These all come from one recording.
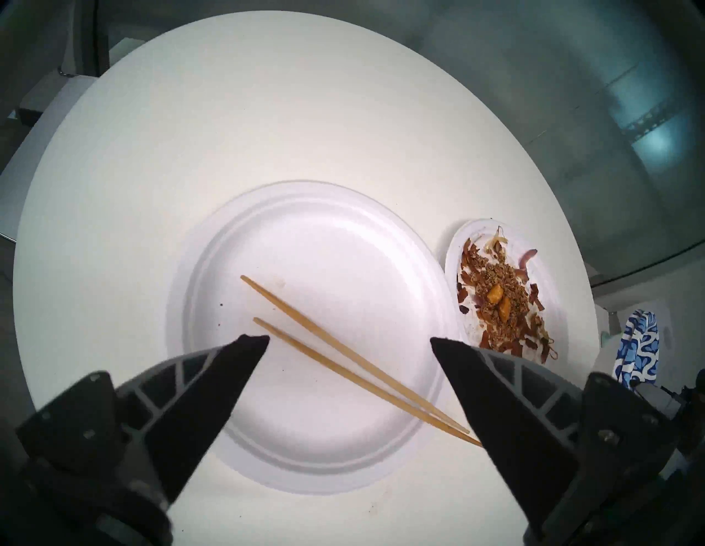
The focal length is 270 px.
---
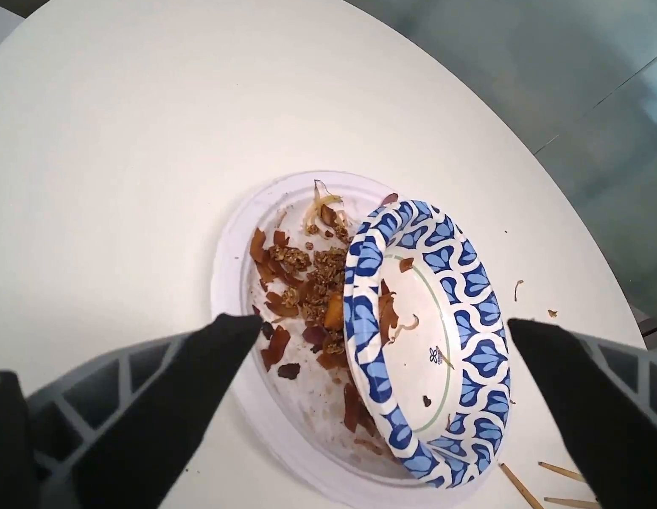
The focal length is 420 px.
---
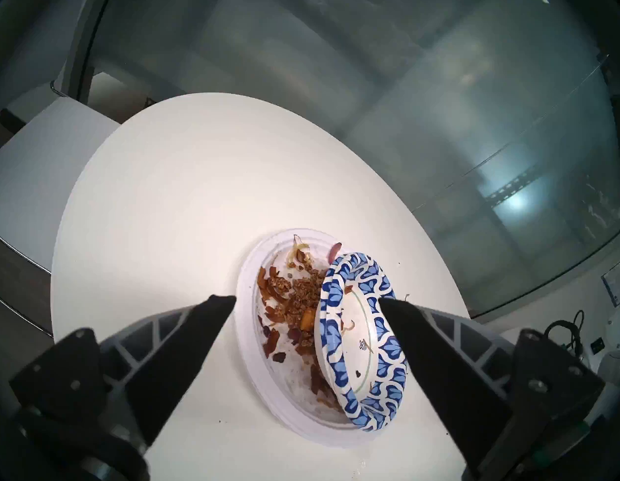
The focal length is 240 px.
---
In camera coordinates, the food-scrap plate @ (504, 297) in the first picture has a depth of 32 centimetres.
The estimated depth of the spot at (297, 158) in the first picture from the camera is 28 centimetres.
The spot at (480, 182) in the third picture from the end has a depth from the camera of 43 centimetres.
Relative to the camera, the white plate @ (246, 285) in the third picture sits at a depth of 23 centimetres.
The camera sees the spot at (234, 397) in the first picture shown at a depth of 9 centimetres.
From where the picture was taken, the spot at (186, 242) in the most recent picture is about 23 centimetres away.
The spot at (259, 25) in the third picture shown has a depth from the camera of 60 centimetres.
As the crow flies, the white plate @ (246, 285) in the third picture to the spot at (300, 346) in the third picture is 9 centimetres.
